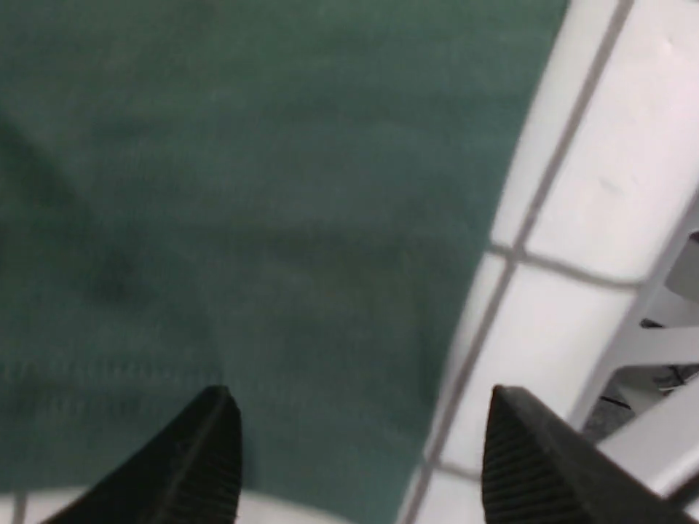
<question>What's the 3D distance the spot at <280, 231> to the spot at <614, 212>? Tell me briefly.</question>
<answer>6.1 centimetres</answer>
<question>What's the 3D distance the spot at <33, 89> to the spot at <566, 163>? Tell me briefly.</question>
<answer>9.2 centimetres</answer>
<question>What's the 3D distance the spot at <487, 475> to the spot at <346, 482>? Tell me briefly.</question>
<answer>3.7 centimetres</answer>
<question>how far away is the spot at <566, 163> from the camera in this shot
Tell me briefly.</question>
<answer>Depth: 11.6 centimetres.</answer>
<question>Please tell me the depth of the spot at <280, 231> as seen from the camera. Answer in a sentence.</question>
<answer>The depth is 12.1 centimetres.</answer>
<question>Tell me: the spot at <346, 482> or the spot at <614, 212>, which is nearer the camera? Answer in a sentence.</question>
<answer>The spot at <614, 212> is the nearer one.</answer>
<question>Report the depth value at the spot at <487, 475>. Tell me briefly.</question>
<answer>11.7 centimetres or so.</answer>
